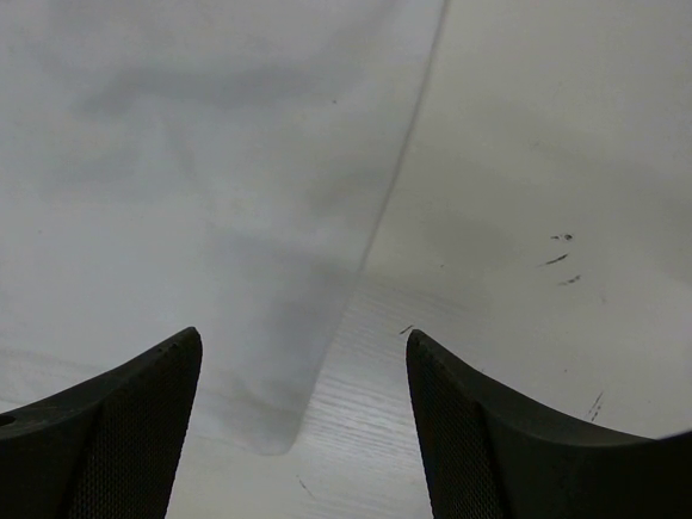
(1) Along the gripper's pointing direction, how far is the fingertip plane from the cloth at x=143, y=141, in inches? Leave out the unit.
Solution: 3.4
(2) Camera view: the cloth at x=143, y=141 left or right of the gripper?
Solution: left
